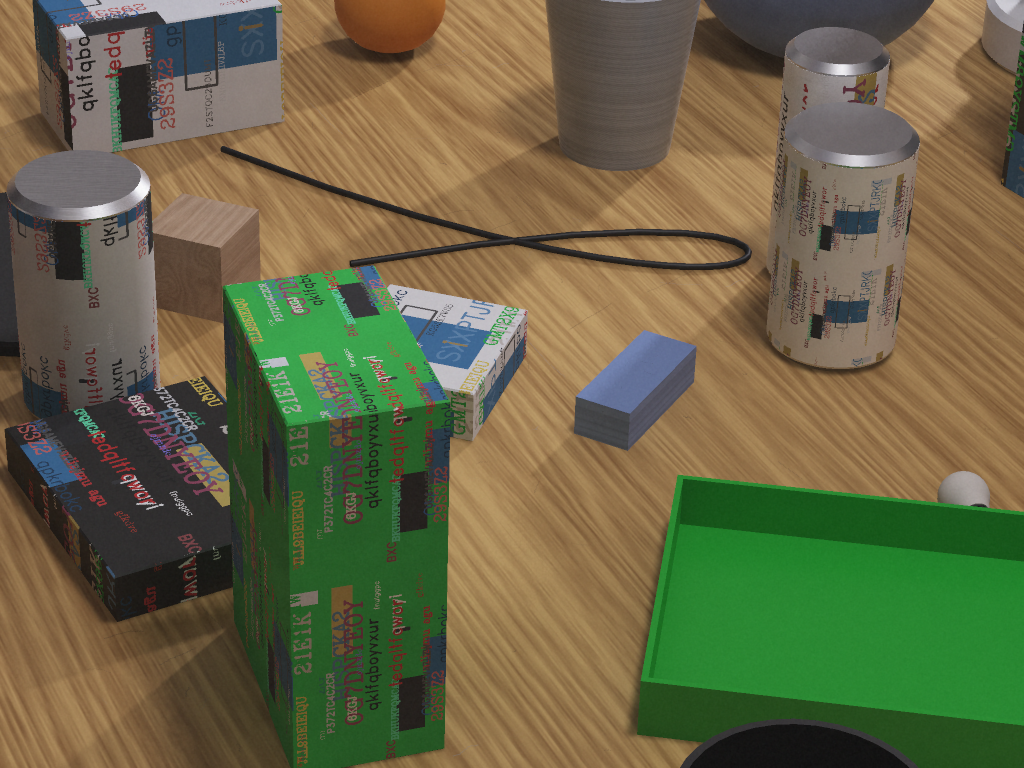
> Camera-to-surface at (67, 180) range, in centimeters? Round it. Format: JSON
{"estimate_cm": 124}
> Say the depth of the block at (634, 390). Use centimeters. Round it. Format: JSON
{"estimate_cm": 128}
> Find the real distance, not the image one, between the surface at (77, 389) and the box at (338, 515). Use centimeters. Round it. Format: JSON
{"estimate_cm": 29}
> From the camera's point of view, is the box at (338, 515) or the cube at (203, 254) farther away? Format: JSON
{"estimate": "cube"}
